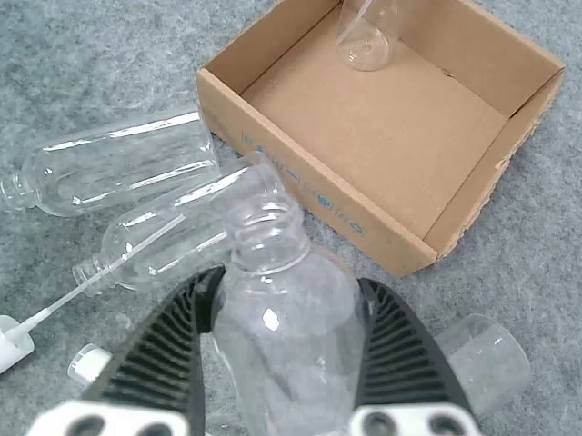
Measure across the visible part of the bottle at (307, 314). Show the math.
True size: about 4.4 cm
Endpoints: (213, 314), (363, 314)
Size in the image = 363 - 213 = 150 px
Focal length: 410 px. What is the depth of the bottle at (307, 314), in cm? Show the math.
Depth = focal length * true size / size in the image = 410 * 4.4 / 150 = 12.0 cm
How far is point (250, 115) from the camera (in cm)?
20.9
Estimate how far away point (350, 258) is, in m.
0.25
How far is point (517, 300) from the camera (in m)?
0.25
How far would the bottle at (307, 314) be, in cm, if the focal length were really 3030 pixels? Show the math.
Depth = focal length * true size / size in the image = 3030 * 4.4 / 150 = 88.9 cm
